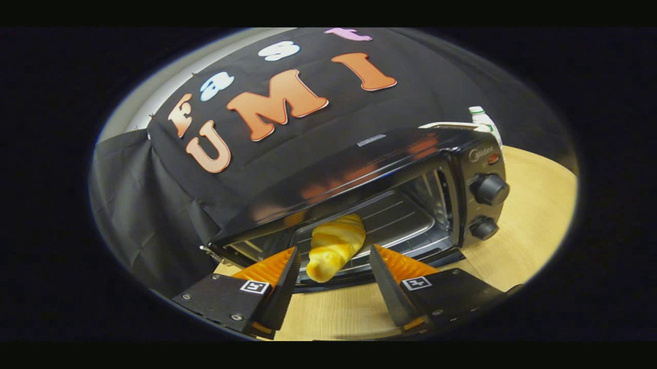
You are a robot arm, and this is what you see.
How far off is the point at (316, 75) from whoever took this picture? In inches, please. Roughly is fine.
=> Maybe 21 in.
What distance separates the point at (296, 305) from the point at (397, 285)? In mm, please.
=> They're about 239 mm apart.
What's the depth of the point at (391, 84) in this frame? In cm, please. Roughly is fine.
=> 54 cm from the camera.
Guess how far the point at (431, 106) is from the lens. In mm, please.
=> I'd say 569 mm.
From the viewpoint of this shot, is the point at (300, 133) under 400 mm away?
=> No.
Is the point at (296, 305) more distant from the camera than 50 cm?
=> No.
